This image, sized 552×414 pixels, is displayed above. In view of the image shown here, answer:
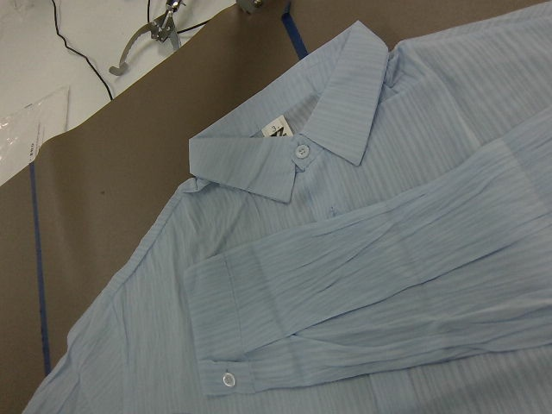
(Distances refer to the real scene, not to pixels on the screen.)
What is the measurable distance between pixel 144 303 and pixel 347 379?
0.703 ft

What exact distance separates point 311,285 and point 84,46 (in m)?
0.697

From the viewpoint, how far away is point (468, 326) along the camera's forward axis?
26.1 centimetres

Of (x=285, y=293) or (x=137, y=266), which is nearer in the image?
(x=285, y=293)

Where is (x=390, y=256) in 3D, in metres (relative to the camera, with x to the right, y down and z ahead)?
(0.084, 0.038, 0.296)

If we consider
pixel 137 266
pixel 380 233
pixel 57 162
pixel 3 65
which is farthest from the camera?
pixel 3 65

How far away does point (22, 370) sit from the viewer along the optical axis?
457mm

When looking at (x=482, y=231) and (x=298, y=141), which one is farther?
(x=298, y=141)

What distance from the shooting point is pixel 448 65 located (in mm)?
313

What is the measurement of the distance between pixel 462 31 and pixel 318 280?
0.229m

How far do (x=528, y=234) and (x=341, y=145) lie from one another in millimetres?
152

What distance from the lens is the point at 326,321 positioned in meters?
0.307

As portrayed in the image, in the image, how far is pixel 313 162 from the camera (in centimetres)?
34.7

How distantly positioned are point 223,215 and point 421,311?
19.3cm

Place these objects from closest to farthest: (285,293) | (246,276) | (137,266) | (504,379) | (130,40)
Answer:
(504,379) < (285,293) < (246,276) < (137,266) < (130,40)

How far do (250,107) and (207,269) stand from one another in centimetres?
16.3

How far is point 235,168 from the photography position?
0.383m

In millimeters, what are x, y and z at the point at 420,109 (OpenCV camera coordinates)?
(113, -76, 315)

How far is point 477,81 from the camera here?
0.301 metres

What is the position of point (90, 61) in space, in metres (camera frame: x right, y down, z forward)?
(-0.343, -0.265, 0.733)

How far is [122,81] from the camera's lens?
0.677 metres

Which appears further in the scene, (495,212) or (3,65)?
(3,65)

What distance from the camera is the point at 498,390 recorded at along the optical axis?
0.801ft
